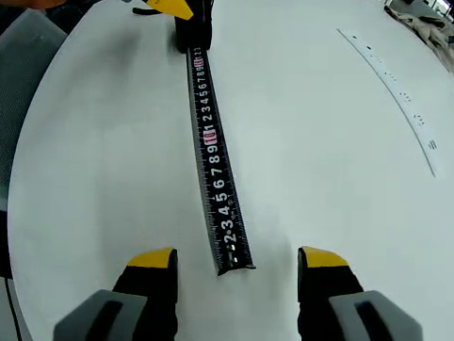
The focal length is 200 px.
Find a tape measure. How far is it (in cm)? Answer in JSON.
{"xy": [230, 248], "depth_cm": 12.2}
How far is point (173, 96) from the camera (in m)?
0.191
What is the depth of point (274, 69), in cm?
21.5
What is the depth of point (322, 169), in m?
0.166
